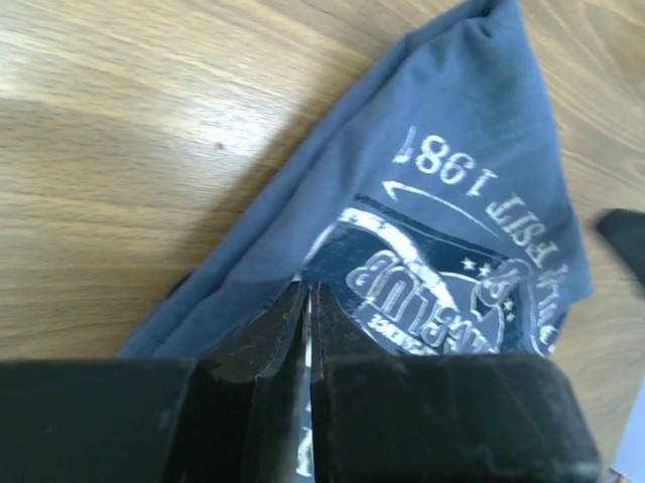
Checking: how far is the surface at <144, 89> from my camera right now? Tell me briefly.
Somewhere near 12.5 centimeters.

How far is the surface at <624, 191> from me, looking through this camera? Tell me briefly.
Estimated at 34.8 centimeters.

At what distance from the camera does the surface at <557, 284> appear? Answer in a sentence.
I'd say 24.4 centimeters.

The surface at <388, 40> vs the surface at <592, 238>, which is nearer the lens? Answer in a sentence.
The surface at <388, 40> sits closer.

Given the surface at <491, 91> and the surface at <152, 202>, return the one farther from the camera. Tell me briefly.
Looks like the surface at <491, 91>.

